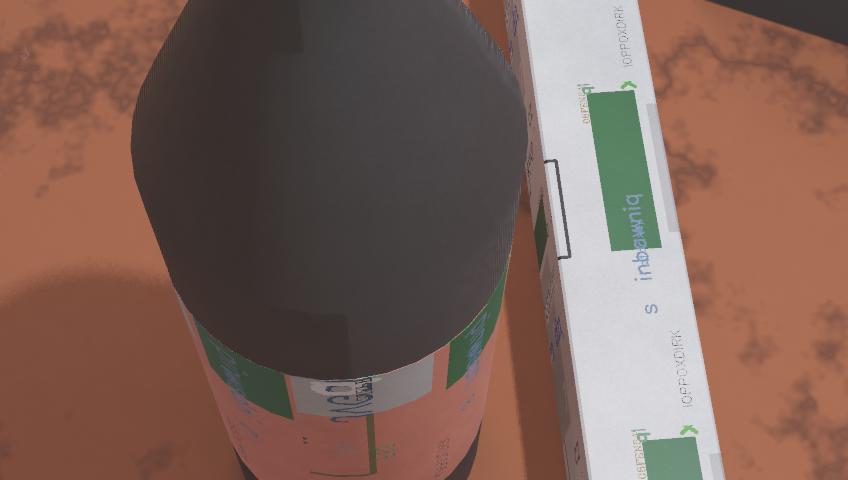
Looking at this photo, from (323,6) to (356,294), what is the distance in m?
0.063

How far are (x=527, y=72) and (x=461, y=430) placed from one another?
0.460ft

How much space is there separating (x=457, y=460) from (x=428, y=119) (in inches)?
6.79

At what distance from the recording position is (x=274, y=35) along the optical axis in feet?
0.694

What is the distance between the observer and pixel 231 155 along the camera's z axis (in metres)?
0.232

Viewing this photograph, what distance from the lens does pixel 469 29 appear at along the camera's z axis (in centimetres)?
24.4

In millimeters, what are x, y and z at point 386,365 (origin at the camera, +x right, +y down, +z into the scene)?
(-8, 25, 280)

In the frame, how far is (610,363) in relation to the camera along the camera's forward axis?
40.0 cm

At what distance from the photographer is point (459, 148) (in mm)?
241

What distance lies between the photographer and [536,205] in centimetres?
45.3

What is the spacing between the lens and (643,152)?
1.408ft

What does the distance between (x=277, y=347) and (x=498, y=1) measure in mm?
263

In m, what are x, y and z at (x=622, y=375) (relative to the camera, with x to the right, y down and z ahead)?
(0.057, 0.039, 0.398)

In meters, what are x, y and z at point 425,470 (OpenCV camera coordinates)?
(0.000, 0.060, 0.364)

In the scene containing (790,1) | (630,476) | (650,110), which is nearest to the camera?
(630,476)

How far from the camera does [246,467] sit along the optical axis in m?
0.392

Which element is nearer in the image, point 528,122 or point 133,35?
point 528,122

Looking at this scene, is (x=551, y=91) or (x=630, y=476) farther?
(x=551, y=91)

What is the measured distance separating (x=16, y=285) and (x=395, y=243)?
24.7cm

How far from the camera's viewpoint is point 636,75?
0.441 meters

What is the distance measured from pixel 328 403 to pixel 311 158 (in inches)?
3.31

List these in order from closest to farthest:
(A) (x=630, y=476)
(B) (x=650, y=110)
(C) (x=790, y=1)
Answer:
(A) (x=630, y=476) → (B) (x=650, y=110) → (C) (x=790, y=1)
